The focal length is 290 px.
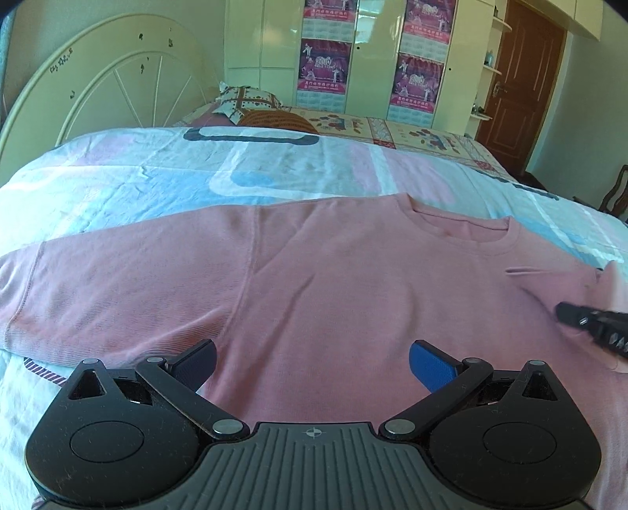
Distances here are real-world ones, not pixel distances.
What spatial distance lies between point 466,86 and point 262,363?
2681 mm

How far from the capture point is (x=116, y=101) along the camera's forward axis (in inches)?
32.11

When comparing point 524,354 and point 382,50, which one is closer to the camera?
point 524,354

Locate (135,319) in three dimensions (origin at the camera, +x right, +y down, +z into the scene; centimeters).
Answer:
(-14.3, 3.8, 20.1)

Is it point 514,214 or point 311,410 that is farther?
point 514,214

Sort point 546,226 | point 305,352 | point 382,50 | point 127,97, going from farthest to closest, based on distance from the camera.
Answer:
1. point 382,50
2. point 127,97
3. point 546,226
4. point 305,352

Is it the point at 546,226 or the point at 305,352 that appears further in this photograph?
the point at 546,226

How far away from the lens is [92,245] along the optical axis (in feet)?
0.831

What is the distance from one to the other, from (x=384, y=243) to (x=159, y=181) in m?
0.306

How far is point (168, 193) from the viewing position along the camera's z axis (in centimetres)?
33.1

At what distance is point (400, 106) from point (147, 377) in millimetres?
2550

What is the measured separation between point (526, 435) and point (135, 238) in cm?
33.4

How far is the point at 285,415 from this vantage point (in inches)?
6.66

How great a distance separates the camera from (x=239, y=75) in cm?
193.9

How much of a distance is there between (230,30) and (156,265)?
241.2 cm

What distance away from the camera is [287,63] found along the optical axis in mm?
1875

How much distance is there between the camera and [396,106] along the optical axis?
207.2 cm

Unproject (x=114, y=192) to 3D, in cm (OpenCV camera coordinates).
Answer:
(-27.7, -11.0, 32.5)

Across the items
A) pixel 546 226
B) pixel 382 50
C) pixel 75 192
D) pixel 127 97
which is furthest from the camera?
pixel 382 50

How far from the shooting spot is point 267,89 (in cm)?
202.7

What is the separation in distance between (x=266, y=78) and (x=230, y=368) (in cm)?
242.5

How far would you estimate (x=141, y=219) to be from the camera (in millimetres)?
292

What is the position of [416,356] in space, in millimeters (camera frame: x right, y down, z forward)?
(48, 40, 130)
